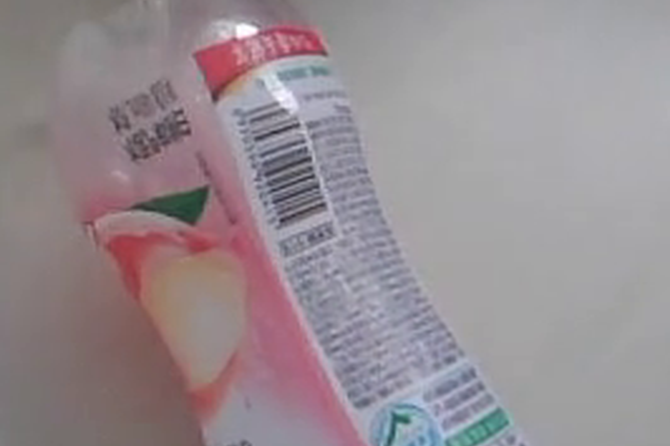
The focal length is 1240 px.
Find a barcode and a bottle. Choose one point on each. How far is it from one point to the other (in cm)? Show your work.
Barcode: pixel (280, 152), depth ≈ 24.5 cm
Bottle: pixel (207, 152), depth ≈ 24.3 cm
Offset across the image ≈ 1.4 cm
Depth offset = 24.5 - 24.3 = 0.2 cm
Total distance = √(offset across the image² + depth offset²) = √(1.4² + 0.2²) = 1.4 cm
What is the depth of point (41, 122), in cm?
30.5
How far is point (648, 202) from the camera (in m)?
0.336
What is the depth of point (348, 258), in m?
0.247
